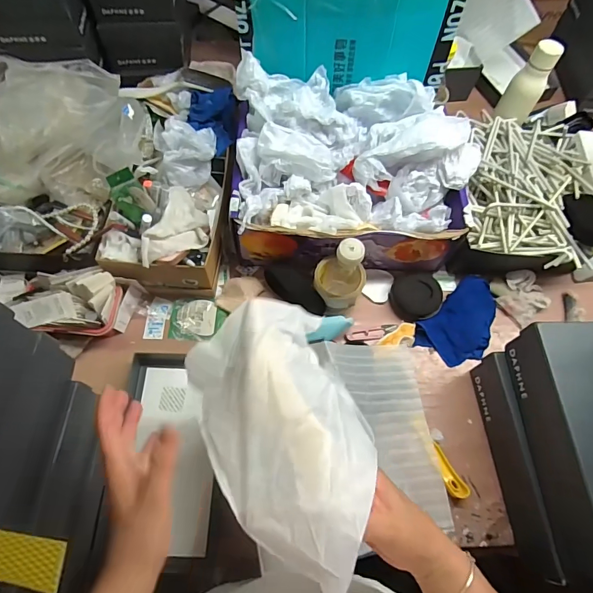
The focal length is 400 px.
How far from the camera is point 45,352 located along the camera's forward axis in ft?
1.402

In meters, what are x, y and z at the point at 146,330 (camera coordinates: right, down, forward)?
(-0.270, 0.062, 0.708)

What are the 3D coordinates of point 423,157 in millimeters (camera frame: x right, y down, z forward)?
(206, -225, 645)

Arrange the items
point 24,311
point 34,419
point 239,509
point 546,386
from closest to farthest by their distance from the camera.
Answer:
point 239,509 < point 34,419 < point 546,386 < point 24,311

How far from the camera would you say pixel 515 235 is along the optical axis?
72.9 cm

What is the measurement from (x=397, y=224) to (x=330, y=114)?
0.214m

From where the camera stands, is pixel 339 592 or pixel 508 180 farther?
pixel 508 180

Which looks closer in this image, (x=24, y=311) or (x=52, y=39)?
(x=24, y=311)

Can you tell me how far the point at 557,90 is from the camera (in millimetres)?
991

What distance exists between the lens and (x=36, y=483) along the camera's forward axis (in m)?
0.422

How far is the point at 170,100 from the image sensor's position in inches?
31.27

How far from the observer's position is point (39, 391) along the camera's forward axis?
418 millimetres

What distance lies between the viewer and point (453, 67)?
96.6 centimetres

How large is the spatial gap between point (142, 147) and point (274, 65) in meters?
0.284

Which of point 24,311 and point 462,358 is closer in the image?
point 24,311

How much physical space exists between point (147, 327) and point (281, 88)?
0.492 m

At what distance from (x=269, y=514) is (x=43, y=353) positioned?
29.3cm

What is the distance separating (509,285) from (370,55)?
49.0 centimetres

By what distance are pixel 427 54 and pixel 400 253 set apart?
0.338 m

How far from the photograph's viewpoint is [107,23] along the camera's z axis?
0.787 m

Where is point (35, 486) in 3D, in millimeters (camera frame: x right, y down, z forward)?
(-279, 202, 420)

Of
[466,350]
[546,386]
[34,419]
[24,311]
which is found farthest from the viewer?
[466,350]

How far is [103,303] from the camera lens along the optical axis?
0.646m
